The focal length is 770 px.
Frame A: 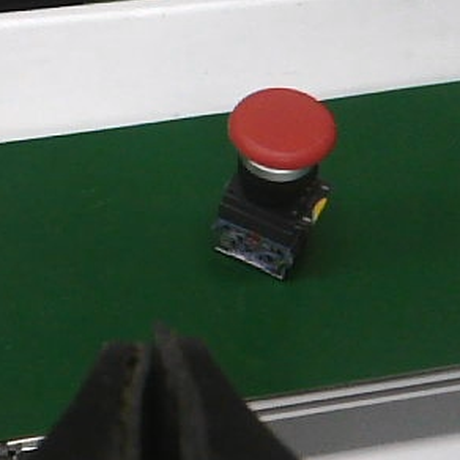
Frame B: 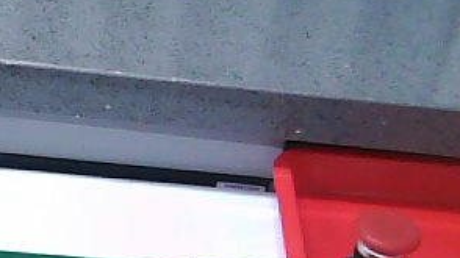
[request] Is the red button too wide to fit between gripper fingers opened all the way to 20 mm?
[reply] Yep.
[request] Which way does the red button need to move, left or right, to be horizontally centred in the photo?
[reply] left
